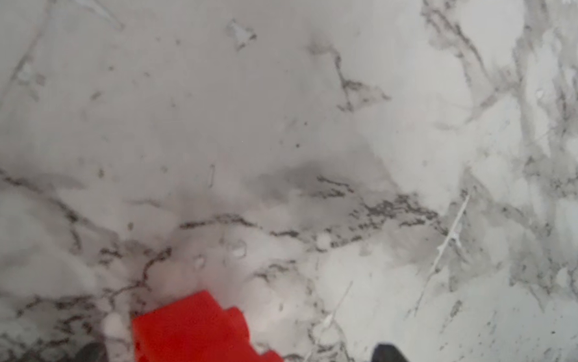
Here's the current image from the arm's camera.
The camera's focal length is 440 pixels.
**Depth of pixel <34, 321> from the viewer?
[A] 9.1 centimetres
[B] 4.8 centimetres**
[A]

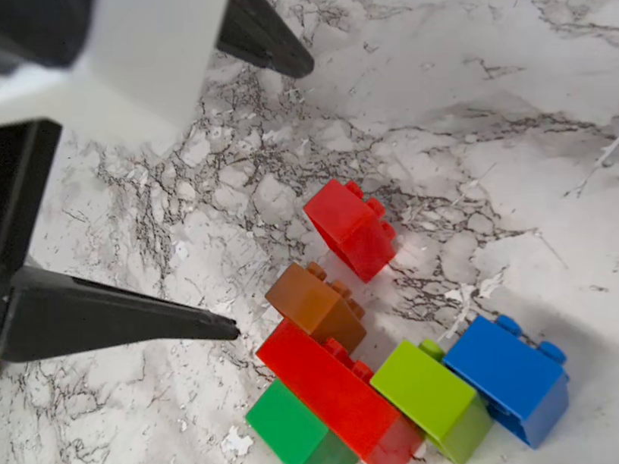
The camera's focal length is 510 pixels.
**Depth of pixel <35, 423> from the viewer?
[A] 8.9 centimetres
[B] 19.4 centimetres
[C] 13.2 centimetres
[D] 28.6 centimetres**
[D]

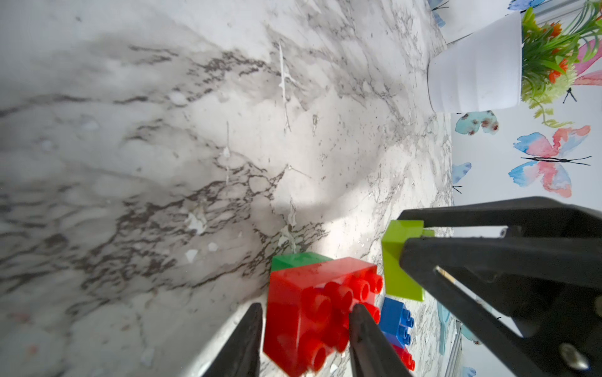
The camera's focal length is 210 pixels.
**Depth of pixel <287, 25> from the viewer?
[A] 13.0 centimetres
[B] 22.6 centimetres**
[A]

